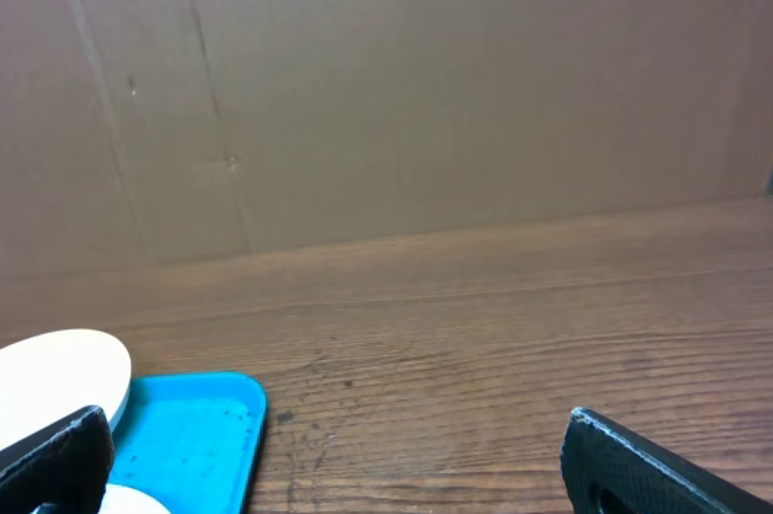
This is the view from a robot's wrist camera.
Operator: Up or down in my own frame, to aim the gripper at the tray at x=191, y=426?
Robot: Move down.
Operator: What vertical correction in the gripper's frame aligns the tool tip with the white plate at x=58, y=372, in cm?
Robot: Move 19.4 centimetres down.
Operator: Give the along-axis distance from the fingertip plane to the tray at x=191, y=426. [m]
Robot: Still 0.200 metres.
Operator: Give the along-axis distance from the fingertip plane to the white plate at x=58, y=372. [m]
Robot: Still 0.264 metres.
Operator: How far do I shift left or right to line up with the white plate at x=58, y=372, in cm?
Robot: Should be 24.7 centimetres left.
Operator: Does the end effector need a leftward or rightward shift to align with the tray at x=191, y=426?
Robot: Left!
